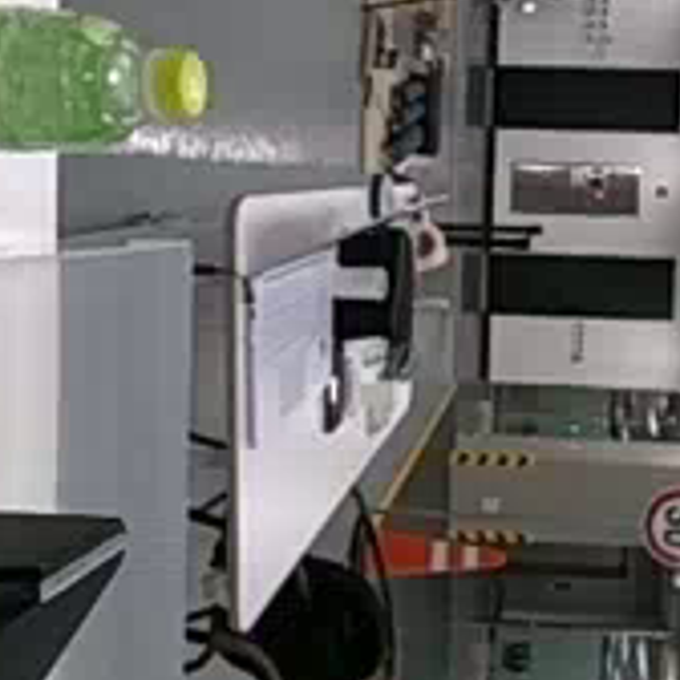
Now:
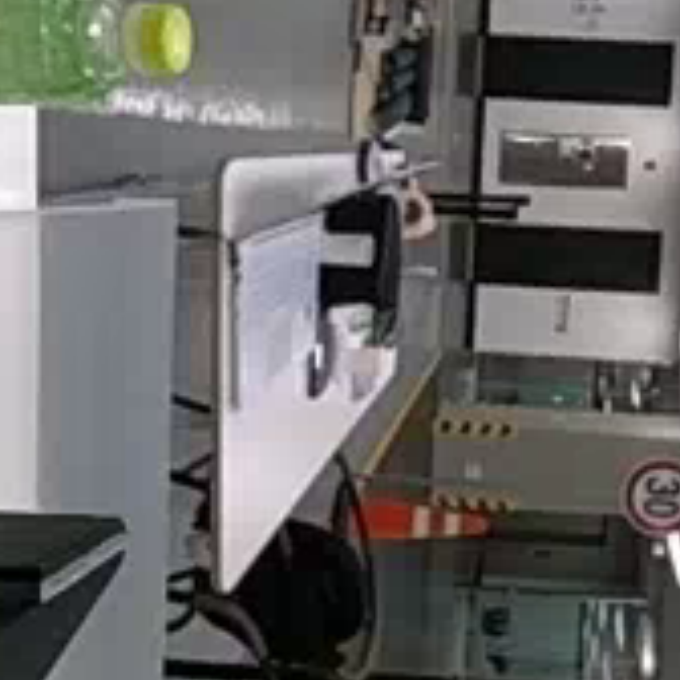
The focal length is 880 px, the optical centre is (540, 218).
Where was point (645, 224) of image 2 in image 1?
[658, 251]
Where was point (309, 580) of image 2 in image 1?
[329, 621]
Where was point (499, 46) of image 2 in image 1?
[508, 77]
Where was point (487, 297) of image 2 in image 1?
[501, 328]
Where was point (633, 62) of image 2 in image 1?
[642, 90]
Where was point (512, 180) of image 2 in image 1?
[523, 210]
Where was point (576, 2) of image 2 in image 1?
[584, 31]
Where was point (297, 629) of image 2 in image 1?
[316, 669]
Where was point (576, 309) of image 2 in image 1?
[591, 338]
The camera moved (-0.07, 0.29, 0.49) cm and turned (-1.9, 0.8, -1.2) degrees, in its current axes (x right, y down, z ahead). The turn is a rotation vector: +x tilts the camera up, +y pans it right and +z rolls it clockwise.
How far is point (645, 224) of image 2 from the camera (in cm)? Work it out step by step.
Match in image 1: (658, 251)
Lens distortion: small
Without the rotation = (658, 251) rotated by (1.9, -0.8, 1.2) degrees = (645, 224)
Parallax in x = 645 − 645 = 0 px, too small to triangulate
Depth ≈ 832.3 cm
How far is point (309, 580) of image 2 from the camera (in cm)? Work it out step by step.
Match in image 1: (329, 621)
Lens distortion: small
Without the rotation = (329, 621) rotated by (1.9, -0.8, 1.2) degrees = (311, 583)
Parallax in y = 583 − 580 = 3 px, too small to triangulate
Depth ≈ 193.6 cm
